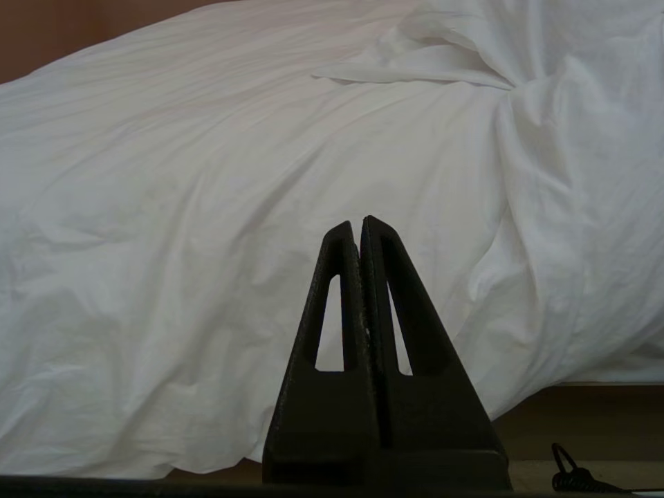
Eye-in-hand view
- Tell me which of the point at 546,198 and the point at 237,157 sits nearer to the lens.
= point at 546,198
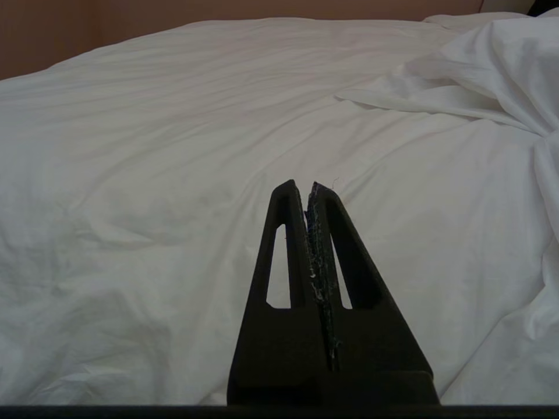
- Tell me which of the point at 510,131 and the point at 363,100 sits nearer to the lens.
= point at 510,131
